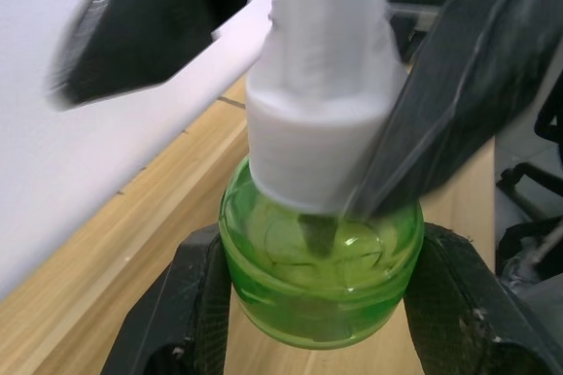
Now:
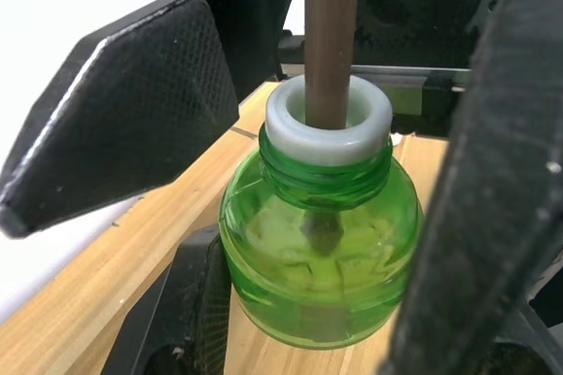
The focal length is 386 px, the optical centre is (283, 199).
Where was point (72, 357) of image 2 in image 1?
[86, 307]
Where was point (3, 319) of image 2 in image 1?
[23, 277]
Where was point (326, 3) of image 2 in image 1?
out of view
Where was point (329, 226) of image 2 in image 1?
moved
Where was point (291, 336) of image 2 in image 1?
on the gripper
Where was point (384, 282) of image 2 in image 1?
on the gripper
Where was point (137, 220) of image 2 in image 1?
[140, 187]
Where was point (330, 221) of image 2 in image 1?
moved
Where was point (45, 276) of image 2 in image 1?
[58, 239]
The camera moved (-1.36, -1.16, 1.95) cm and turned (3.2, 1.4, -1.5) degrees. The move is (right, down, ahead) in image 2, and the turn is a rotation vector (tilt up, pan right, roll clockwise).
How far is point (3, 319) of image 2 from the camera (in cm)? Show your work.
Match in image 1: (23, 277)
Lens distortion: too large to triangulate
Depth ≈ 24.5 cm
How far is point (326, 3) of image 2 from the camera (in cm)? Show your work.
Match in image 1: out of view, so can't triangulate
Depth ≈ 5.0 cm
